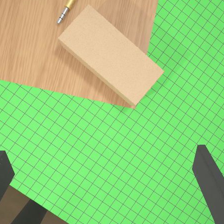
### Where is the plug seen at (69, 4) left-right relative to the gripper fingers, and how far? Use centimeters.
left by 6.7 centimeters

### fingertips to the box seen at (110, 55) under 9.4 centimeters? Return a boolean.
false

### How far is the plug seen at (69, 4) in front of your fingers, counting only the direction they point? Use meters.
0.284 meters

